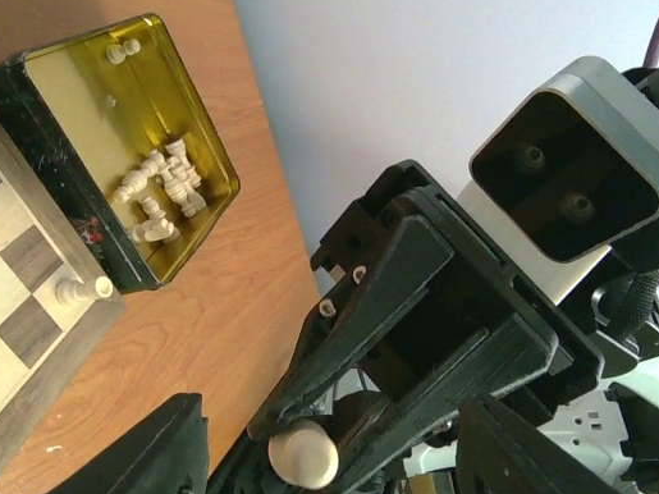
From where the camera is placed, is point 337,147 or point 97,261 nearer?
point 97,261

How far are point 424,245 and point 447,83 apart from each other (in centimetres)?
59.9

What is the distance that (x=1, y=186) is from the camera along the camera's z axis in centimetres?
27.9

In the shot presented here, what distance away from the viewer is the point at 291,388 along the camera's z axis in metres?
0.12

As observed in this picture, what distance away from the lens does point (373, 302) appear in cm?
13.8

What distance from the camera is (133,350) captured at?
382mm

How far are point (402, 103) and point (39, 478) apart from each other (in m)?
0.61

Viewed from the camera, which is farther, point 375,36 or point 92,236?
point 375,36

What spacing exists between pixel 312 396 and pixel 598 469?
0.40 metres

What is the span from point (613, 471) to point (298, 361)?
0.39 m

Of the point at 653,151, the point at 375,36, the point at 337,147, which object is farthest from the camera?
the point at 337,147

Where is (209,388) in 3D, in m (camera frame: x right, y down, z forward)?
(-0.111, 0.130, 0.460)

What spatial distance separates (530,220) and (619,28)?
616 mm

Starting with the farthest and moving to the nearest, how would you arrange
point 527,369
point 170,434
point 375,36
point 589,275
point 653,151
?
point 375,36 → point 589,275 → point 527,369 → point 653,151 → point 170,434

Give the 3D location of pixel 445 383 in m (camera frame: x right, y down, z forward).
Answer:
(0.031, 0.036, 0.135)

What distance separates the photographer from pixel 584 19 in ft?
2.04

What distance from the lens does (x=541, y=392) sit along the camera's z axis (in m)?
0.17

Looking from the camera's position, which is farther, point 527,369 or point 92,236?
point 92,236

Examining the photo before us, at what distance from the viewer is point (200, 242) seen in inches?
15.75

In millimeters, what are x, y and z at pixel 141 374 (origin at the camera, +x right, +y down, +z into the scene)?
(-145, 98, 384)

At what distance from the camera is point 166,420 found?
0.08 meters

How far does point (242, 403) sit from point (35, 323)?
0.859 ft

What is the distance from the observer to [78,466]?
318 mm
